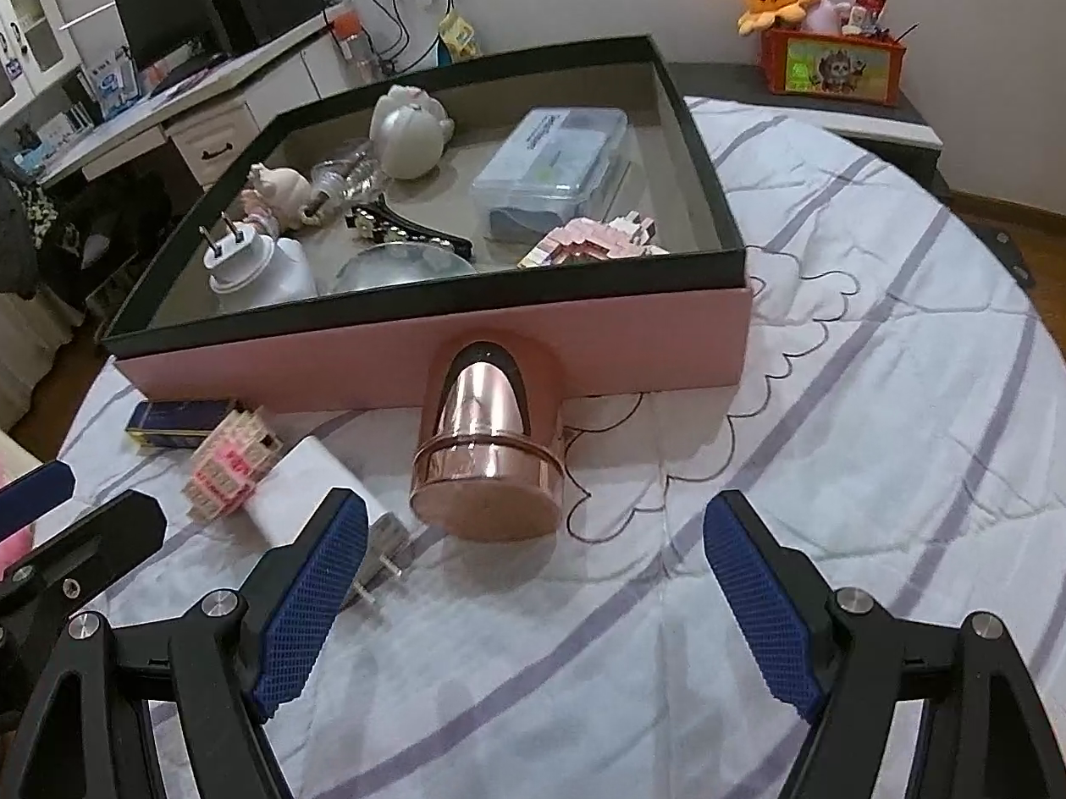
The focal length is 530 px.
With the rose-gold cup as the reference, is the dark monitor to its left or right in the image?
left
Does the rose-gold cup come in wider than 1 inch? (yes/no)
yes
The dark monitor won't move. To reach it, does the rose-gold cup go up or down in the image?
up
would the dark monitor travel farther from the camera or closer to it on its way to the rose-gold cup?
closer
